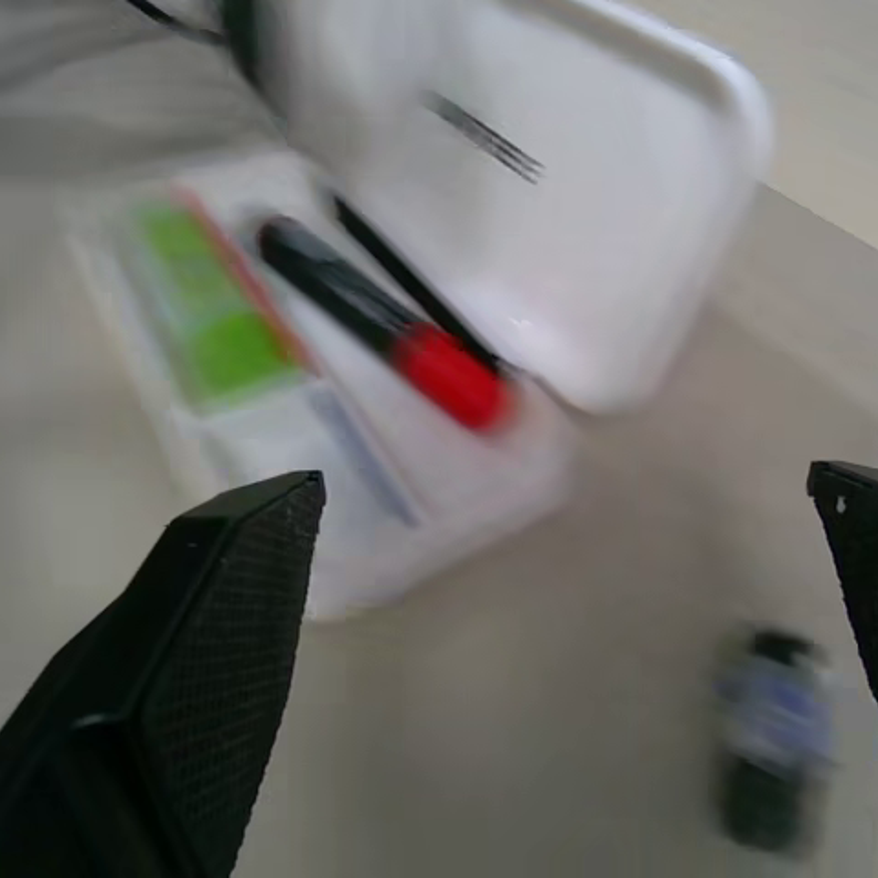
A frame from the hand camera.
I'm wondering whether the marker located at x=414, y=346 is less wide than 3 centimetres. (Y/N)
Y.
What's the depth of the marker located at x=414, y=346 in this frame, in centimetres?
20.3
